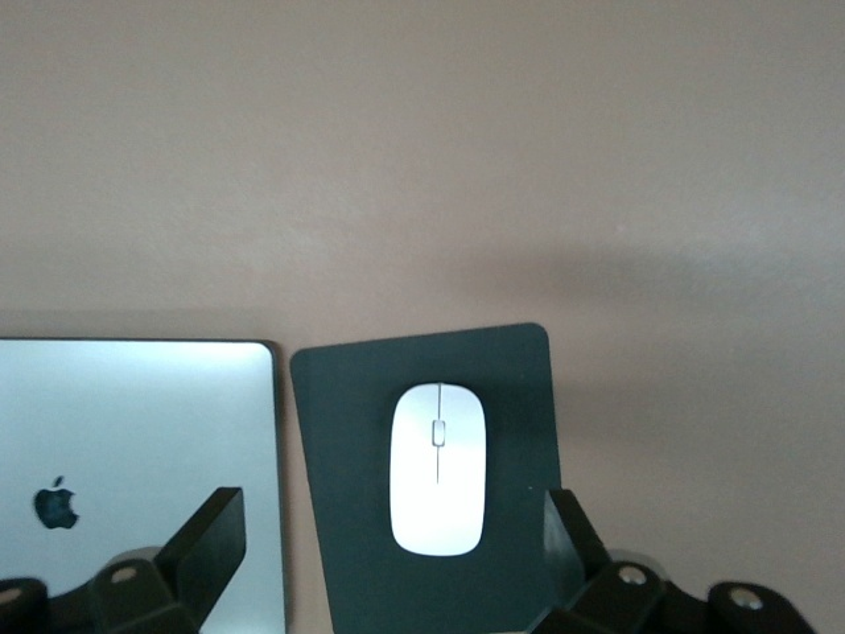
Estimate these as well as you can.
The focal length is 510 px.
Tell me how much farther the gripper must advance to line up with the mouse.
about 141 millimeters
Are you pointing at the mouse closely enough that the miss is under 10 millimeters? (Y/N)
N
